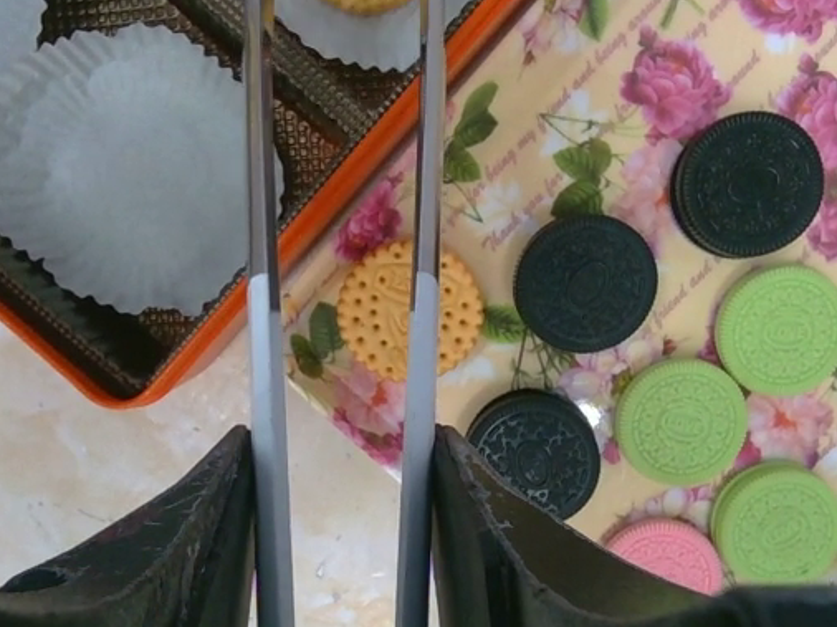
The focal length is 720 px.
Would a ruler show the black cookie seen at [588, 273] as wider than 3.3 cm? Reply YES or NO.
YES
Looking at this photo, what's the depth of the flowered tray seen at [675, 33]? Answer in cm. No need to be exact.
It's roughly 23 cm from the lens.
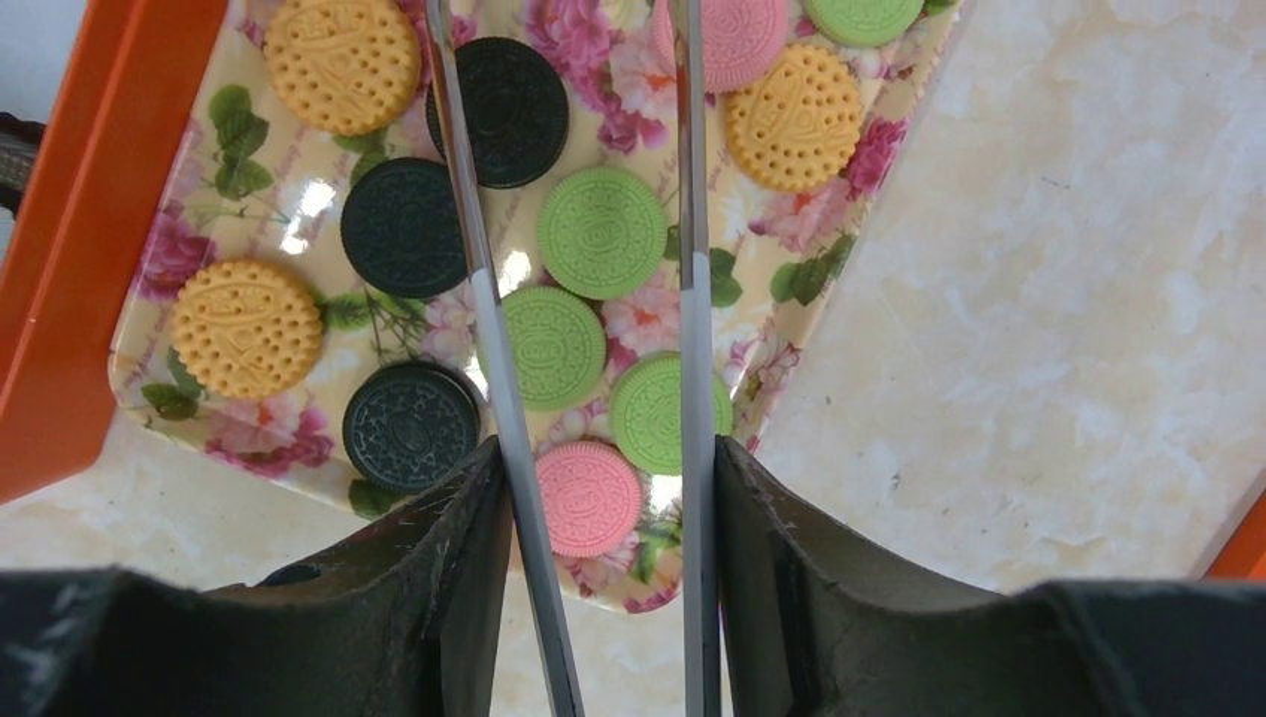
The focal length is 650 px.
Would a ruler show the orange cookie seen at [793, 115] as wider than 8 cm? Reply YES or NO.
NO
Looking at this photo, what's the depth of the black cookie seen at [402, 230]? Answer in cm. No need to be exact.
It's roughly 21 cm from the lens.
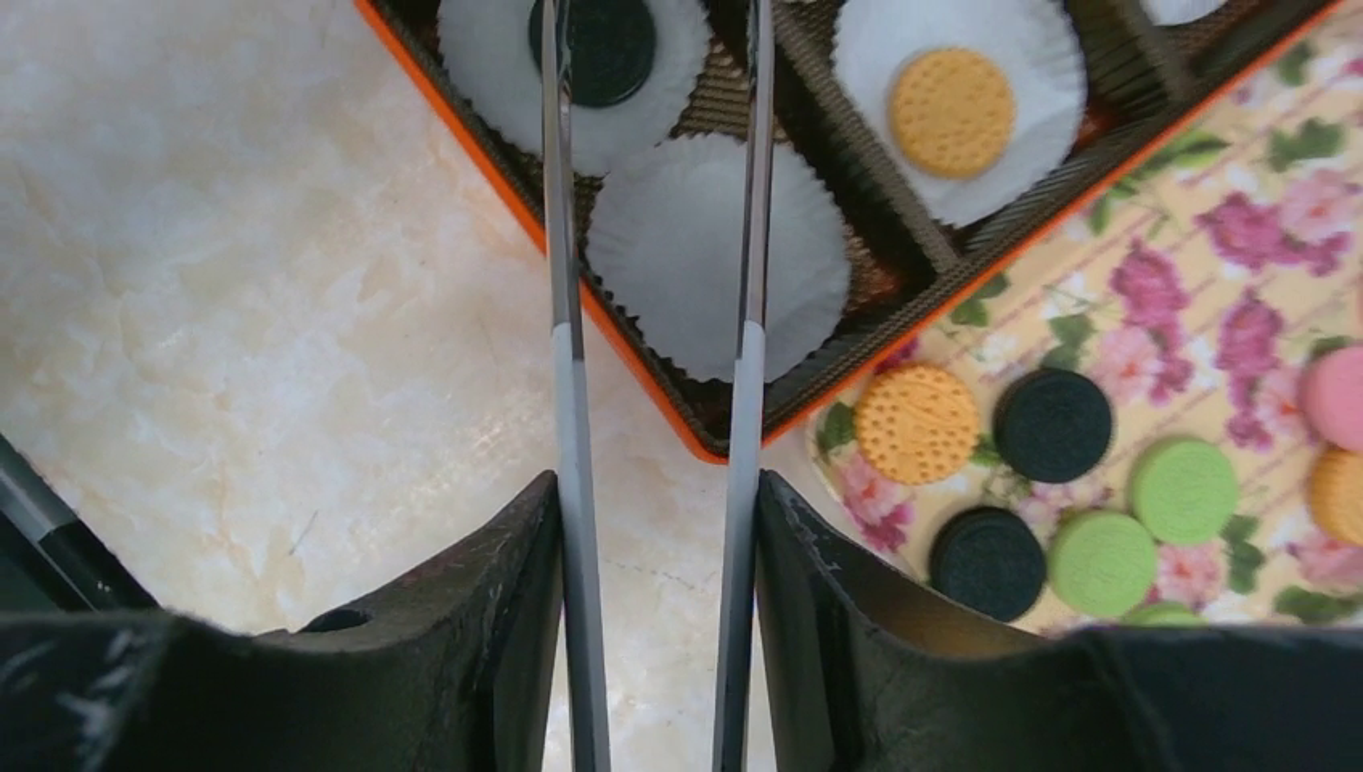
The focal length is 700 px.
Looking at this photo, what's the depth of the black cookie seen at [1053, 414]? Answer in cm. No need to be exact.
It's roughly 27 cm from the lens.
